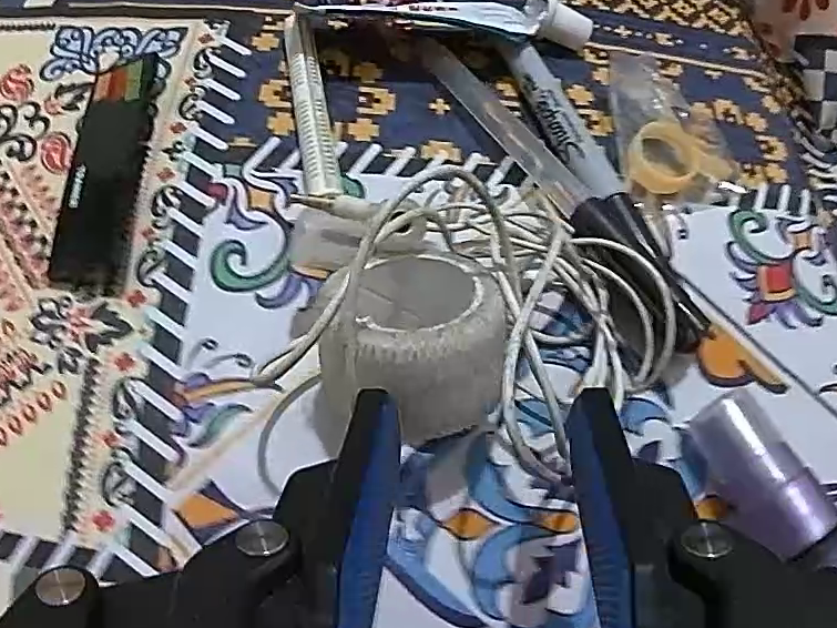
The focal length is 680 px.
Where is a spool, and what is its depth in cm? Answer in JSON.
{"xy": [427, 327], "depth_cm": 15.1}
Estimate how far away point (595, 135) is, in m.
0.22
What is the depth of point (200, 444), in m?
0.14
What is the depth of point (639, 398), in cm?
17.1
